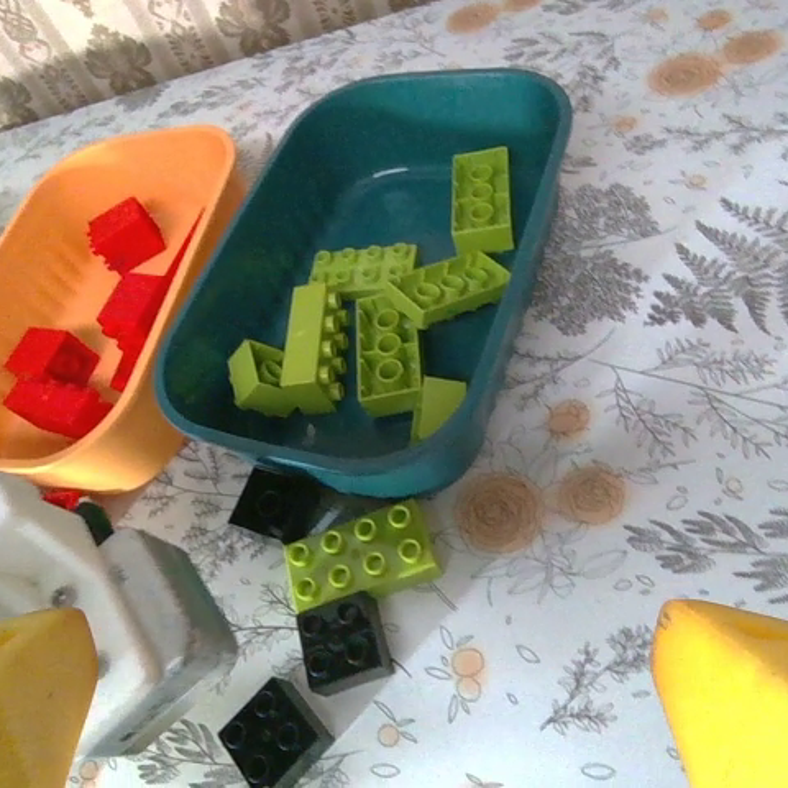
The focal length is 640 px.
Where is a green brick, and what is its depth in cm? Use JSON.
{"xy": [361, 552], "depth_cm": 27.8}
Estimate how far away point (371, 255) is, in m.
0.376
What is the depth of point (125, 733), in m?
0.149
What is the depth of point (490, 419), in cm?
31.3
